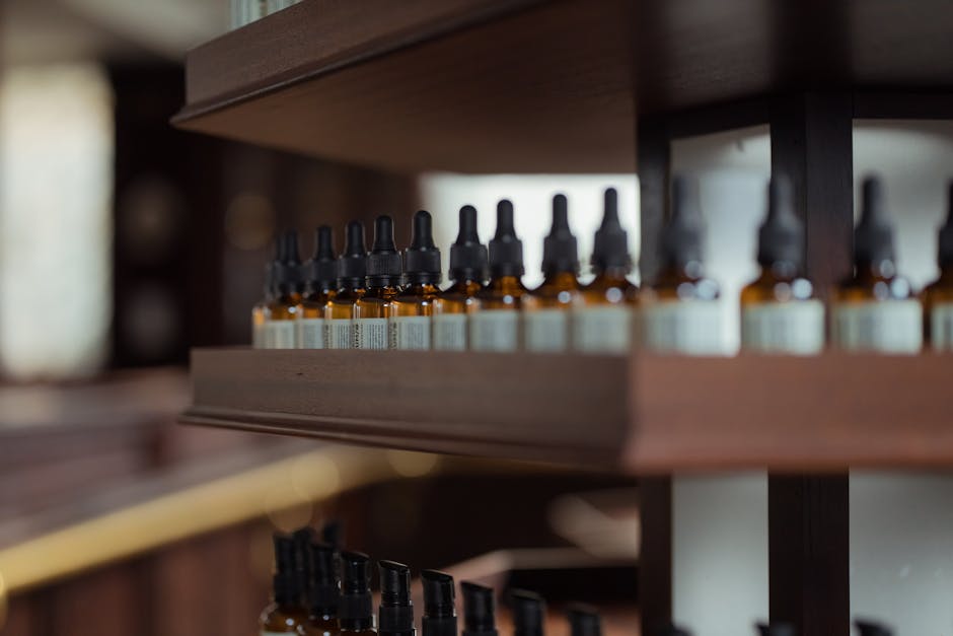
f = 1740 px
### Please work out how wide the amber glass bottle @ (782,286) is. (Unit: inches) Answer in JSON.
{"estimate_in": 1.3}

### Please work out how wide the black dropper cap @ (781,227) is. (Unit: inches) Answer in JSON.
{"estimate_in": 0.8}

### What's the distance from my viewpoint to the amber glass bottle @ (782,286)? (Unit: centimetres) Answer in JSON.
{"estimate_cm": 83.7}

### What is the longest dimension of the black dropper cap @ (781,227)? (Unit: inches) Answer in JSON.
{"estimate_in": 1.6}

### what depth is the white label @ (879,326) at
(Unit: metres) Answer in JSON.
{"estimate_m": 0.835}

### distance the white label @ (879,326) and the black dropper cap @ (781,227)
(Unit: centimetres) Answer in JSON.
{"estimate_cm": 6.7}

